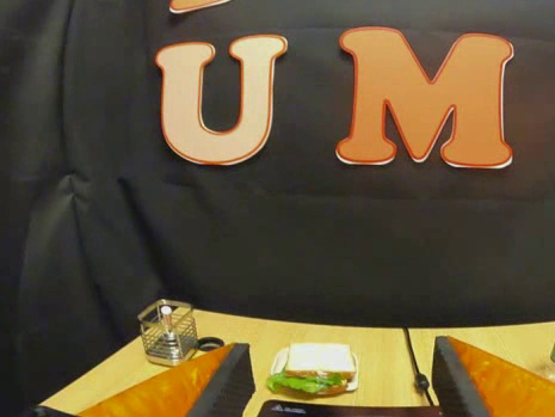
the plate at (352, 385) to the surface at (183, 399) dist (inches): 20.0
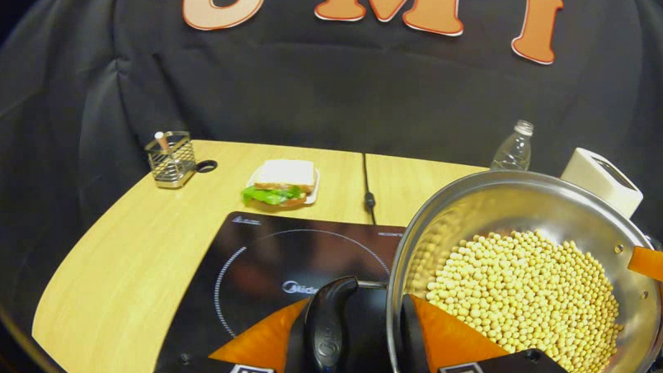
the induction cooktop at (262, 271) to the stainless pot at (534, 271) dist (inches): 11.4
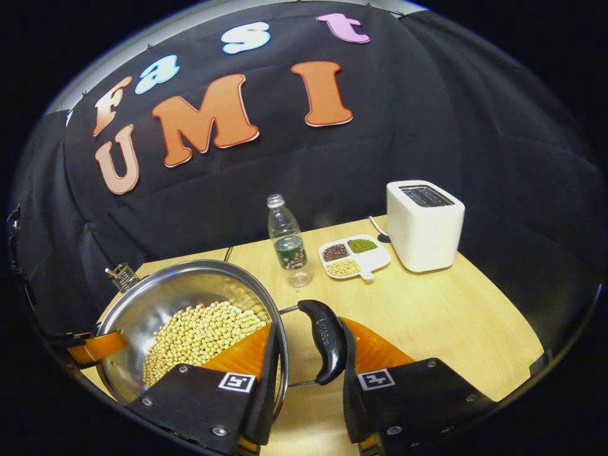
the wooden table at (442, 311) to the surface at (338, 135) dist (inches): 24.6
